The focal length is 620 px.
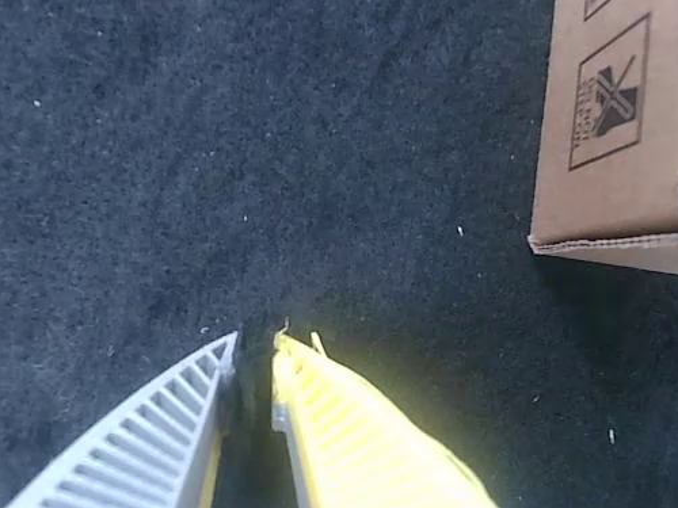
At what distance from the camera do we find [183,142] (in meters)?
0.136

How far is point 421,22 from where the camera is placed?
14.6 cm

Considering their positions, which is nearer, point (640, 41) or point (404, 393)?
point (640, 41)

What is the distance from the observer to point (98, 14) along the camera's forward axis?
13.6 cm

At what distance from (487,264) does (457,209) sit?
0.015 meters

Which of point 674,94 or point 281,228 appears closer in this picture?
point 674,94

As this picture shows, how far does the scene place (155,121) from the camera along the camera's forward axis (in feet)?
0.445

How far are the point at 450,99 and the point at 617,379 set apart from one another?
0.248 ft

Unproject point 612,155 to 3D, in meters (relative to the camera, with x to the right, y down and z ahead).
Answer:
(0.049, -0.018, 0.116)

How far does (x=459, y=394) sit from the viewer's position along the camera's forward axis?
0.141 metres

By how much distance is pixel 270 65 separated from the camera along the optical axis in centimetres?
14.0

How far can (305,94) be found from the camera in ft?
0.463

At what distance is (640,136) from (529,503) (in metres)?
0.084

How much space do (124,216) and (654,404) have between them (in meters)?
0.128

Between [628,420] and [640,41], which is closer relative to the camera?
[640,41]

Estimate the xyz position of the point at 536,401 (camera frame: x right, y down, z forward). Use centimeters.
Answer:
(4.5, 3.4, 14.3)

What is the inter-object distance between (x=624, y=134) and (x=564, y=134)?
0.024 meters

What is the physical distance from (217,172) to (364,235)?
1.41 inches

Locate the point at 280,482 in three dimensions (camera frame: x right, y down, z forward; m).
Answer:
(-0.013, 0.050, 0.134)

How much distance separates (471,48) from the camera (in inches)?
5.81

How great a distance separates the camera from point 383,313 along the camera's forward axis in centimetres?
14.0
